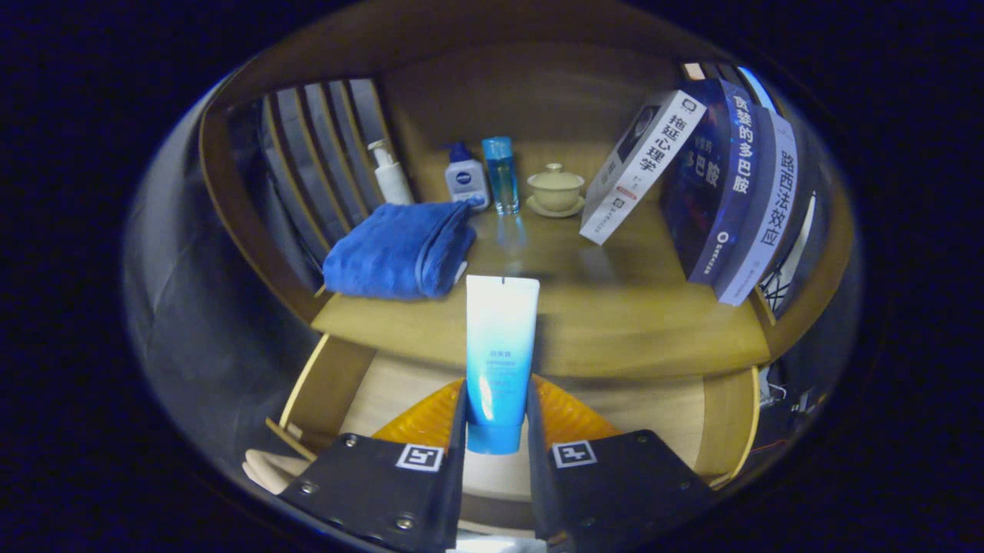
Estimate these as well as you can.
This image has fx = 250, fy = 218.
> How broad is the white-and-blue plastic squeeze tube?
3.3 cm.
> Do you think the open wooden drawer or the white-and-blue plastic squeeze tube is closer to the camera?
The white-and-blue plastic squeeze tube.
> Let me know the depth of the orange ribbed dish.
8.8 cm.
